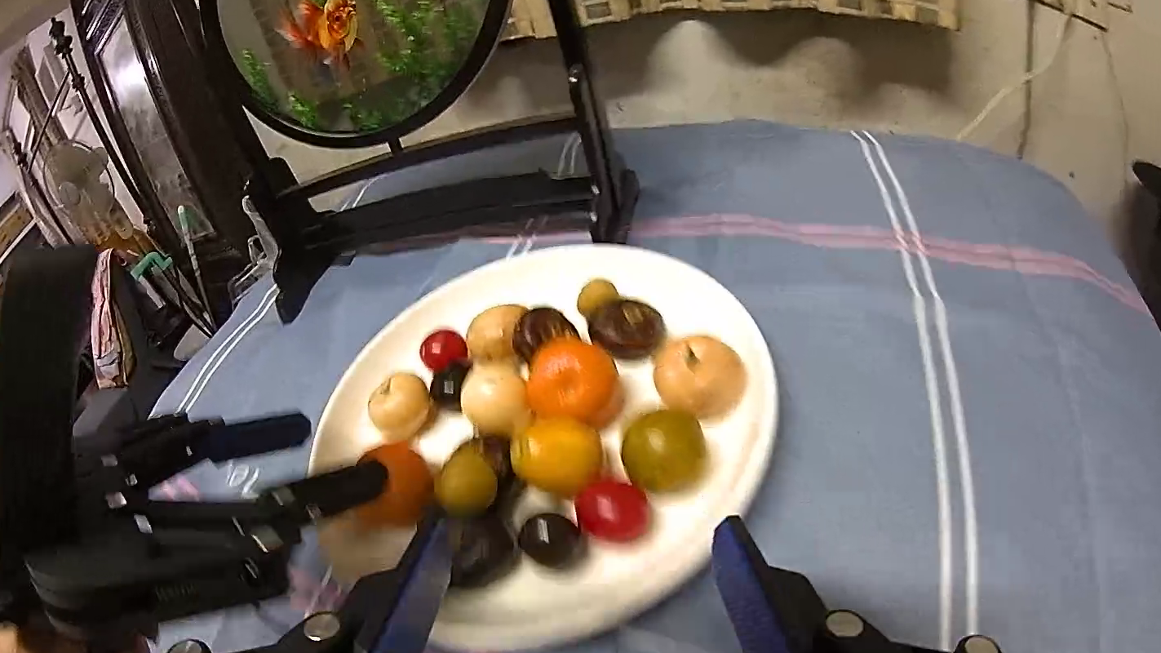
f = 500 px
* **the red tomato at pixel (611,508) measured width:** 32 millimeters.
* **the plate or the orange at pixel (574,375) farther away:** The orange.
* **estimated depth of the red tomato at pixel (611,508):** 201 millimeters.
